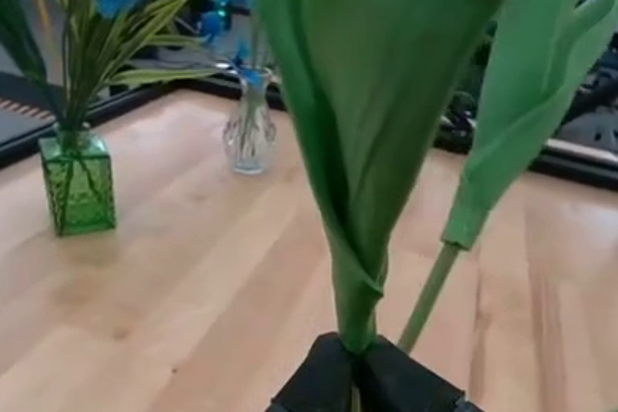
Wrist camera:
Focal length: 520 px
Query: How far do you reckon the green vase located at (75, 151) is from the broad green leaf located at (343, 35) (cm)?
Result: approx 42.0 cm
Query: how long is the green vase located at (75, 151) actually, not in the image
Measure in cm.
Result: close to 8.7 cm
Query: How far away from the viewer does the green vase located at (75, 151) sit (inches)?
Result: Roughly 17.5 in from the viewpoint.
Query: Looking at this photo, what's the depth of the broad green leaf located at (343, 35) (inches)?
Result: 3.2 in.
